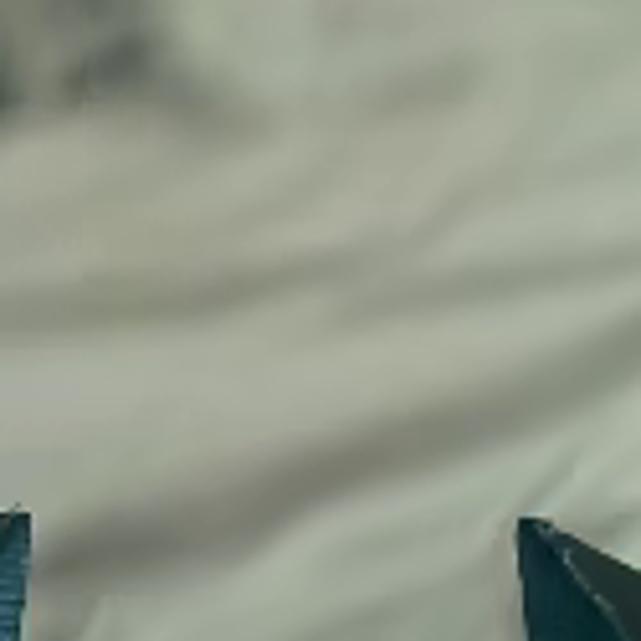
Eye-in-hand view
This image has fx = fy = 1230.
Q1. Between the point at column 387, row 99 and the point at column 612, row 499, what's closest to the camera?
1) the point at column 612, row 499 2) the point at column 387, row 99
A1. 2

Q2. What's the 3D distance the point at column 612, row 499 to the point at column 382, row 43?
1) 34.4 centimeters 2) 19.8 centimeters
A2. 2

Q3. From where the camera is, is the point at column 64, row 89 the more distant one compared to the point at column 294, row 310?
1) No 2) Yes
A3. 1

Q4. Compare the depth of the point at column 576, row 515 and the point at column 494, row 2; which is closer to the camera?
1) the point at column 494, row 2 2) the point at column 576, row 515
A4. 1

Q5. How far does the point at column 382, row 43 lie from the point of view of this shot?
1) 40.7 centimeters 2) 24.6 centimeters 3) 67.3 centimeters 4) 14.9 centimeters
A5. 2

